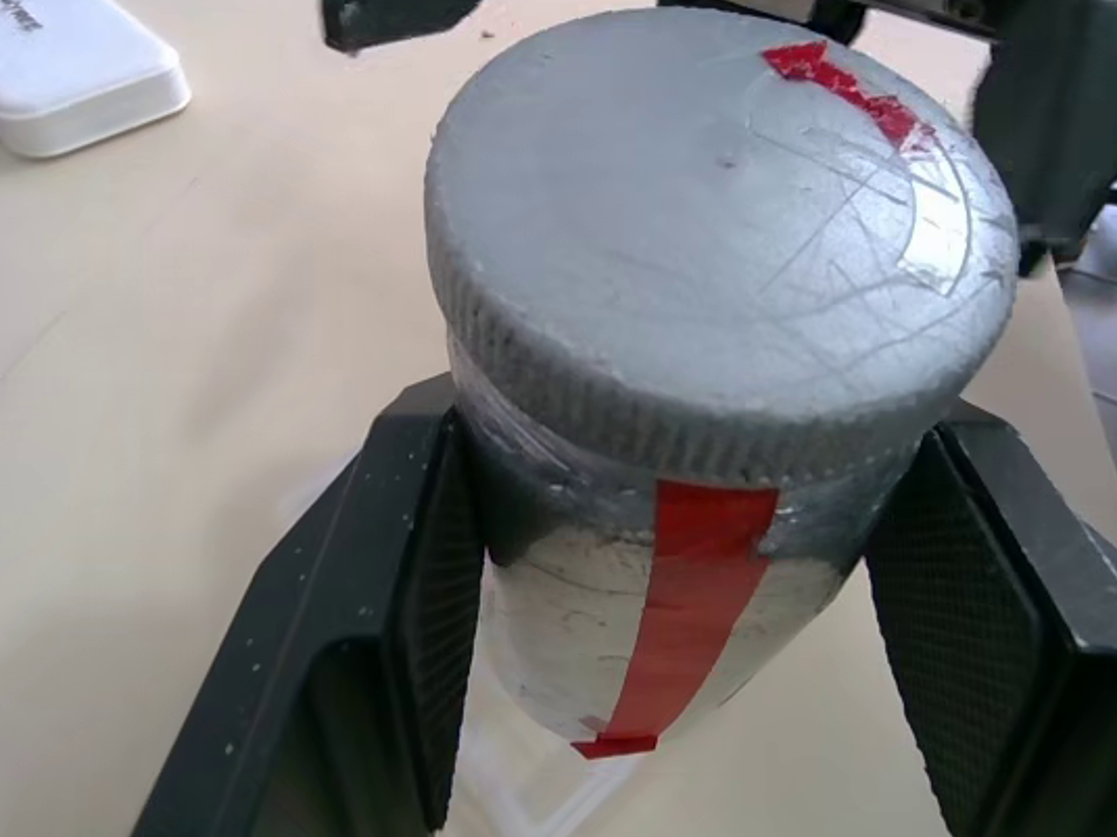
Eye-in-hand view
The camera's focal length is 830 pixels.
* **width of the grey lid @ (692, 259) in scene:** 0.046 metres.
